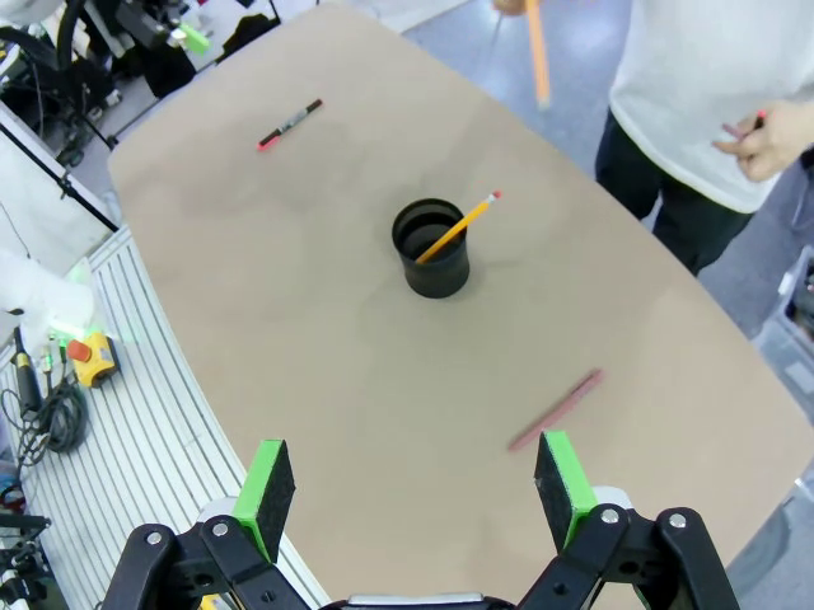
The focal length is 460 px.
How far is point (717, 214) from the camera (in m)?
0.658
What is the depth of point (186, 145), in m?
0.748
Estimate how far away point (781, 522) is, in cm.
109.6
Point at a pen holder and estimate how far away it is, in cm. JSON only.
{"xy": [425, 219], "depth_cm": 52.8}
